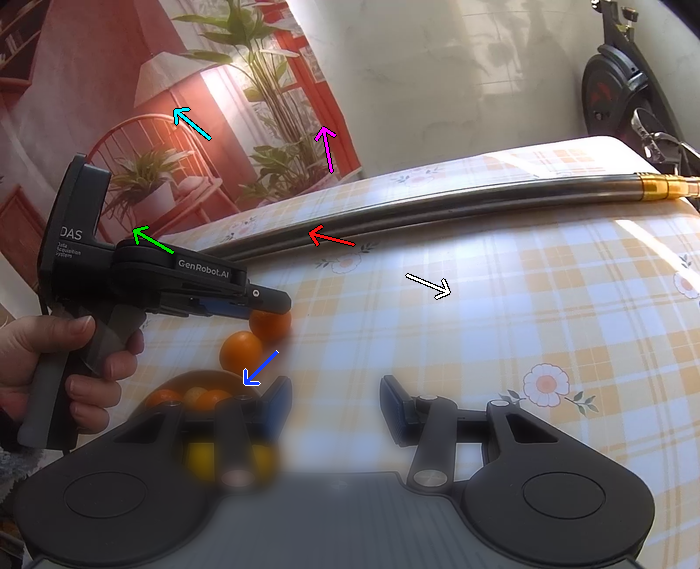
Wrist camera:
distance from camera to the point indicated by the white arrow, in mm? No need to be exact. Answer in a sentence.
Seen from the camera, the point indicated by the white arrow lies at a depth of 249 mm.

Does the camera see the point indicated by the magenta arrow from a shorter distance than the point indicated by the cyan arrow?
no

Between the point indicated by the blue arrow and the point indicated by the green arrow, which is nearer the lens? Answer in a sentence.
Comparing the point indicated by the green arrow and the point indicated by the blue arrow, the smaller distance from the camera belongs to the point indicated by the blue arrow.

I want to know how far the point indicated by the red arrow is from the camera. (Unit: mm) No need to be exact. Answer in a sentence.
The range from the camera to the point indicated by the red arrow is 354 mm.

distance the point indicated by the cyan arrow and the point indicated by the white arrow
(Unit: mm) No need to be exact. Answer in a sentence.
The direct distance between the point indicated by the cyan arrow and the point indicated by the white arrow works out to 953 mm.

